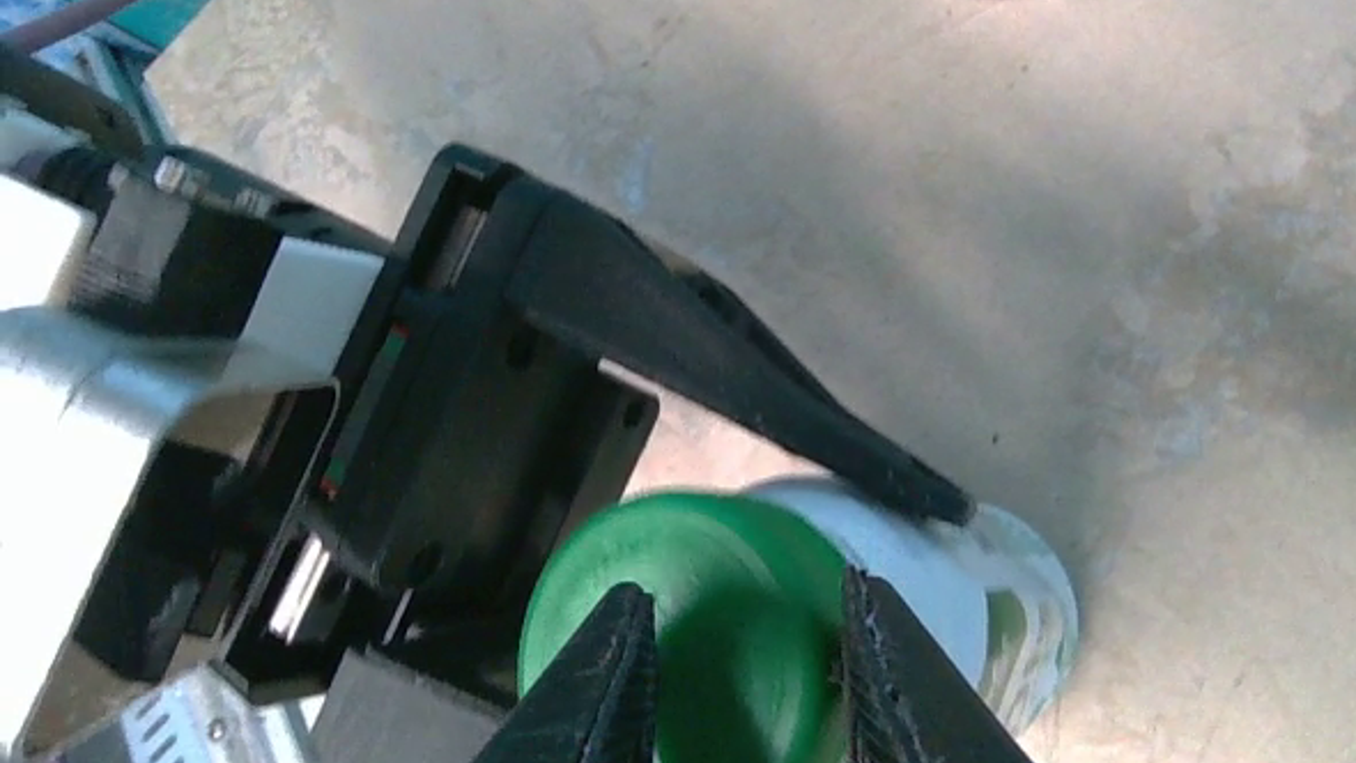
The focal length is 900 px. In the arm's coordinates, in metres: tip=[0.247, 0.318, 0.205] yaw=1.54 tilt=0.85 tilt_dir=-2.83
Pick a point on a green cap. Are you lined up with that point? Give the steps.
Green cap: at (743, 580)
Going straight down, the gripper lands at: (756, 629)
Gap right in the image ≈ -0.001 m
Gap up in the image ≈ 0.005 m
Image right, in the arm's axes = (cos(yaw), sin(yaw)) = (cos(1.54), sin(1.54)) = (0.031, 1.000)
Image up, in the arm's axes = (-sin(yaw), cos(yaw)) = (-1.000, 0.031)
Move = gap right × image right + gap up × image up = -0.001 × (0.031, 1.000) + 0.005 × (-1.000, 0.031) = (-0.005, -0.001) m
Goal = tip + move = (0.247, 0.318) + (-0.005, -0.001) = (0.242, 0.317) m
Distance to move = √((-0.005)² + (-0.001)²) = 0.005 m
Lined up (within 0.02 m)? 0.005 < 0.02, so yes
